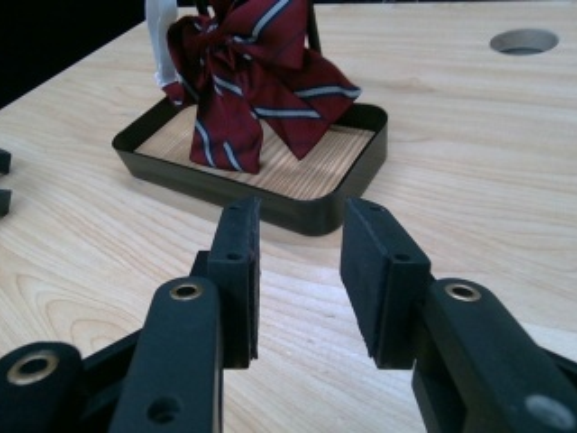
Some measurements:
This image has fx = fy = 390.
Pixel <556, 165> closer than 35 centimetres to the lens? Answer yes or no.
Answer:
yes
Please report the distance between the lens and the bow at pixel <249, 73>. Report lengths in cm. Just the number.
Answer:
23.9
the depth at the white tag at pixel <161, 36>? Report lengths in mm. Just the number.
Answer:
250
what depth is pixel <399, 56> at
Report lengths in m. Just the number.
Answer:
0.364
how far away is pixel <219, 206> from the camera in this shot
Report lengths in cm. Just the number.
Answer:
26.9
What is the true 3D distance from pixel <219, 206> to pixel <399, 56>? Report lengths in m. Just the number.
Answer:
0.226
